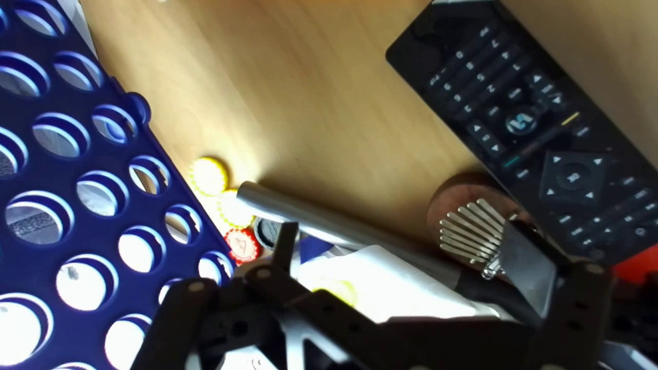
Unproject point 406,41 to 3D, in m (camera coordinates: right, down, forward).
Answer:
(0.038, -0.073, 0.189)

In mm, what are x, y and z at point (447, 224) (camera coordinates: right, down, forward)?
(69, 21, 221)

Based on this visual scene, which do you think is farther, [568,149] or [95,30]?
[95,30]

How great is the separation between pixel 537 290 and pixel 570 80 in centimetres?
10.1

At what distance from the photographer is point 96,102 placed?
211 millimetres

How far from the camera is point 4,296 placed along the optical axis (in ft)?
0.49

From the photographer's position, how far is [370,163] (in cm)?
24.5

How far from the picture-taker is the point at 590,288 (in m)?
0.10

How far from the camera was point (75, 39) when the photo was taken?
218 mm

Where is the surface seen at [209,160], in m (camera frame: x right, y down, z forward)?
(-0.091, -0.021, 0.285)

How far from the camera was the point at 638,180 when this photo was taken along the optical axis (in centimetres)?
17.5

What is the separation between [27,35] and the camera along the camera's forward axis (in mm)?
197

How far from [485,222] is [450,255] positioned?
0.105 ft

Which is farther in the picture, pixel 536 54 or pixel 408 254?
pixel 408 254

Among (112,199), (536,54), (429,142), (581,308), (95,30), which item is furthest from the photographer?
(95,30)

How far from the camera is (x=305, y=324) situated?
0.09 m

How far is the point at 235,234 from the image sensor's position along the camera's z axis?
296 mm

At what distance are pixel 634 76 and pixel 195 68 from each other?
262 mm

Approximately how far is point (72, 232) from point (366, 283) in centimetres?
16.5

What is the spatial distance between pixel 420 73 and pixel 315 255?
134 millimetres

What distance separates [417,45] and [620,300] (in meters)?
0.14

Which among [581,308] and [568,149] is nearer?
[581,308]

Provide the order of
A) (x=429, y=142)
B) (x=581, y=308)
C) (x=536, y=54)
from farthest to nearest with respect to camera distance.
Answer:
(x=429, y=142) > (x=536, y=54) > (x=581, y=308)
